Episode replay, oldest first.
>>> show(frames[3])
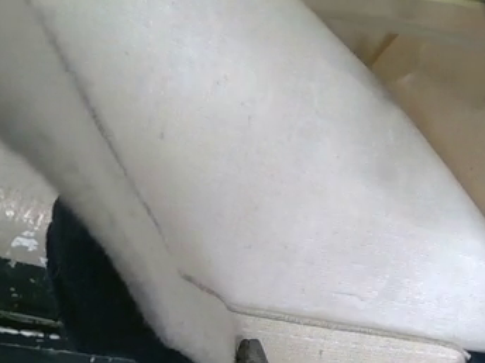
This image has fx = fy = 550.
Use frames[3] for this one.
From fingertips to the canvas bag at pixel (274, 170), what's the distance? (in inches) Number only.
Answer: 2.5
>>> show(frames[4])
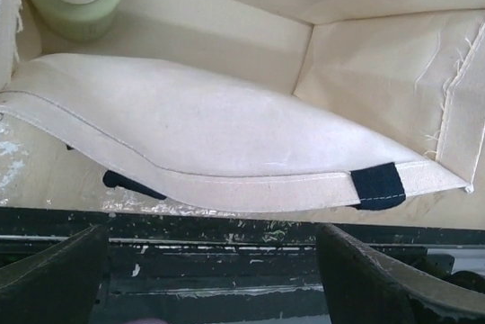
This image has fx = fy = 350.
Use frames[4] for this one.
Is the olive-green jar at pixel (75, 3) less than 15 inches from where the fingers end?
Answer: Yes.
